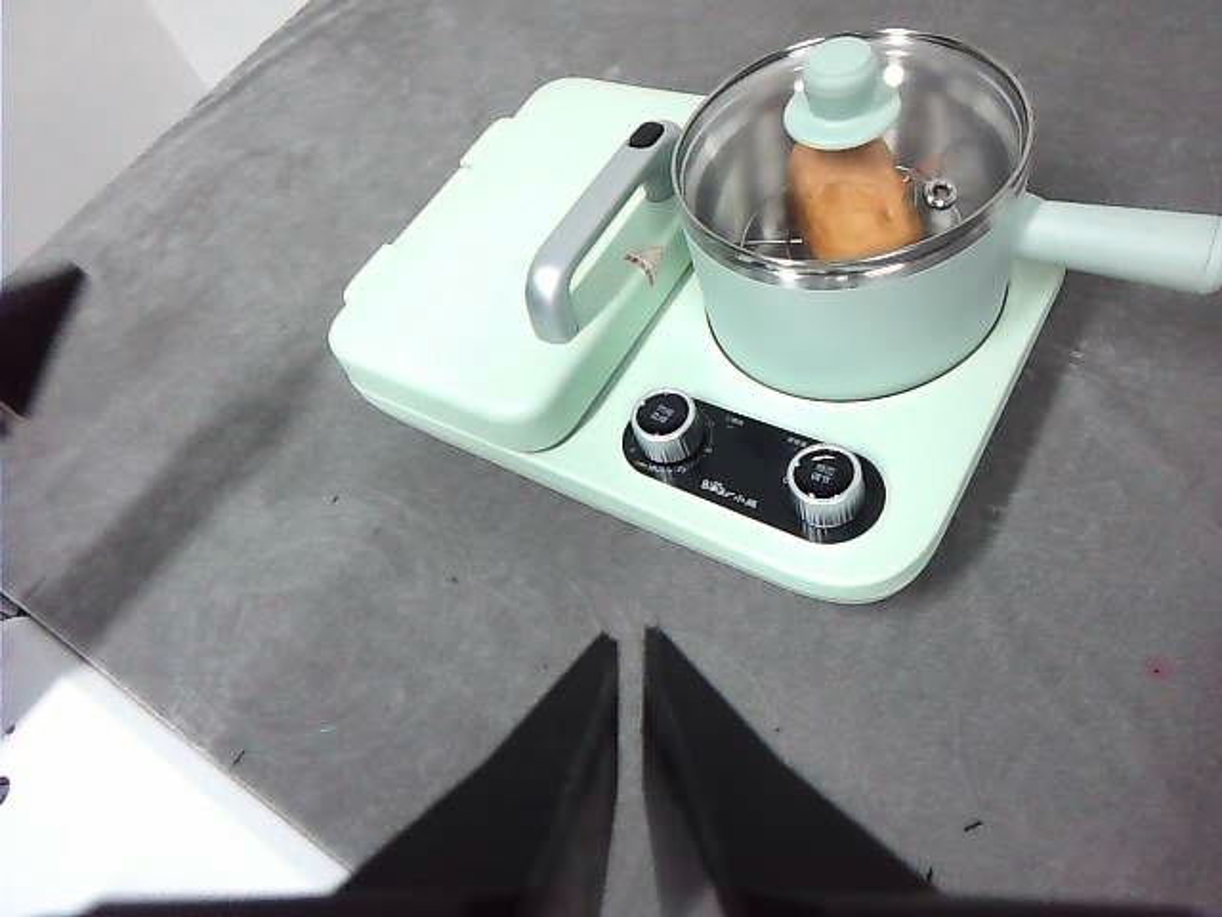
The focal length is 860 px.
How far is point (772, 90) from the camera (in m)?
0.418
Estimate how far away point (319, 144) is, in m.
0.768
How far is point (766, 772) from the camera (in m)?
0.084
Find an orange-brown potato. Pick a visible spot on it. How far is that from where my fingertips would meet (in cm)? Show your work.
Where the fingertips would meet: pixel (633, 662), depth: about 12.3 cm
Orange-brown potato: pixel (854, 211), depth: about 38.0 cm
Ahead = object depth - fingertip depth = 38.0 - 12.3 = 25.7 cm
Right of the fingertips: about 9.9 cm
Down from the fingertips: about -13.8 cm
Straight-line distance = sqrt(ahead^2 + right^2 + down^2) = sqrt(25.7^2 + 9.9^2 + (-13.8)^2) = 30.8 cm
